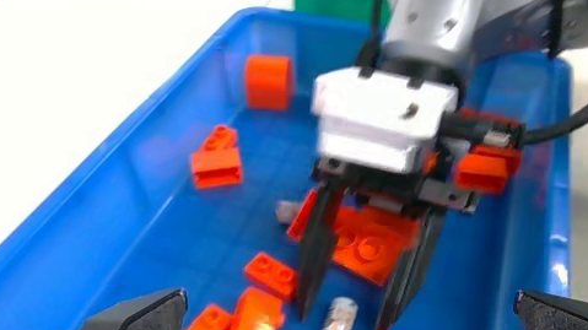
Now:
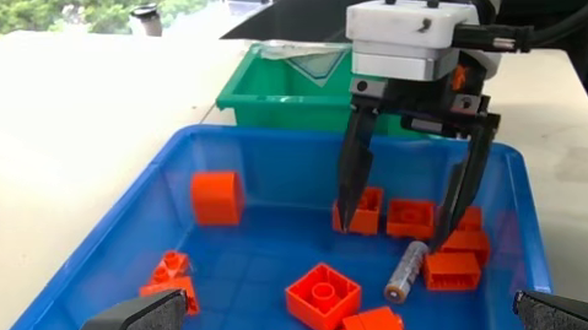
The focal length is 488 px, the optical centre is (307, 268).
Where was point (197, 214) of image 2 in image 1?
[248, 95]
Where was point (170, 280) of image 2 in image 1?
[218, 151]
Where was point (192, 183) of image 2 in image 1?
[246, 65]
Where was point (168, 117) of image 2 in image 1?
[227, 3]
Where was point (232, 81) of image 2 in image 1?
out of view
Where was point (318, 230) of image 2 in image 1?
hidden
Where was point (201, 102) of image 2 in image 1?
out of view
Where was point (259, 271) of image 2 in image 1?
[300, 154]
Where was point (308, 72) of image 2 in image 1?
out of view
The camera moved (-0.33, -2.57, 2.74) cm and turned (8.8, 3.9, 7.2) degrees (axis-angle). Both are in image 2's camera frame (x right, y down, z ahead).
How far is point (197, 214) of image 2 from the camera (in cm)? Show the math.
Match in image 1: (248, 95)
Lens distortion: small
With the camera's turn undone = (248, 95) rotated by (-8.8, -3.9, -7.2) degrees = (201, 184)
Parallax in y = 184 - 214 = -30 px
Pixels from centre = 184 - 268 = -84 px
Depth = (focal length × move down - pixels from centre × move ahead) / parallax = (488 × (-2.57) - (-84) × 2.74) / (-30) = (-1254.16 - (-230.16)) / (-30) = -1024 / (-30) = 34.1 cm
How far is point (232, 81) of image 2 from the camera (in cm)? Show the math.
Match in image 1: out of view, so can't triangulate
Depth by eye ≈ 35.8 cm
